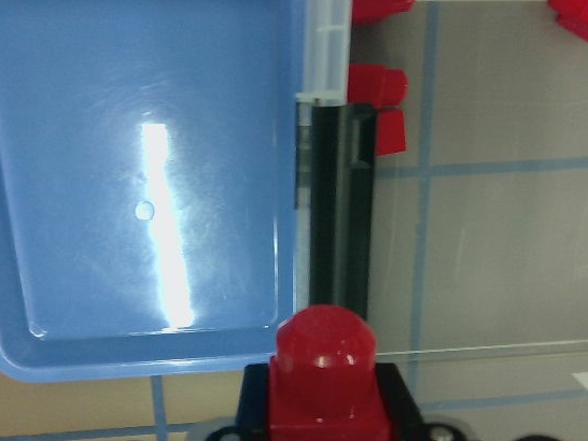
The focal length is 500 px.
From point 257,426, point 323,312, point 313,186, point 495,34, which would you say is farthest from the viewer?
point 495,34

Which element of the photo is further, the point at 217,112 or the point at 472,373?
the point at 472,373

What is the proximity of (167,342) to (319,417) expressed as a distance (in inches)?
13.20

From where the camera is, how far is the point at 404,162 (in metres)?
0.417

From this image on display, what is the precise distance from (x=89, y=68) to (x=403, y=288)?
1.040 ft

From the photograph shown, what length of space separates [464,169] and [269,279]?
19.0cm

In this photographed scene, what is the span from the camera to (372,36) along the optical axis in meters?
0.385

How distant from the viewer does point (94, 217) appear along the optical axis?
1.324ft

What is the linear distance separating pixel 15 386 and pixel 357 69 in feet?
1.309

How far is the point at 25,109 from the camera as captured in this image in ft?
1.227

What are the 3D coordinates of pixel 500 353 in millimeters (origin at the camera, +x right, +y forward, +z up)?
(196, 482, -127)

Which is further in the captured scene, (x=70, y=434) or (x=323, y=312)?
(x=70, y=434)

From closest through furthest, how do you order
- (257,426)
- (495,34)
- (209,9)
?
(257,426) → (209,9) → (495,34)

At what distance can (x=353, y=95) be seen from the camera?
359mm

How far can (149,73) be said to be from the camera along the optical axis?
37.7 cm

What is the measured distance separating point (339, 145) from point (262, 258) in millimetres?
218

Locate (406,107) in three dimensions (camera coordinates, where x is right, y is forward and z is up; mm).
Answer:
(91, 404, 92)

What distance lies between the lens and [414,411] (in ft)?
0.399

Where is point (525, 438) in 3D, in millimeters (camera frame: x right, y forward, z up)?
(49, 108, -47)

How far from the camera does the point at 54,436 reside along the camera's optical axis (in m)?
0.460

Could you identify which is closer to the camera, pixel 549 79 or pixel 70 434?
pixel 549 79

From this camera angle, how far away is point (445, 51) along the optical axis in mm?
394

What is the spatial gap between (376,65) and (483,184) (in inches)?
5.88
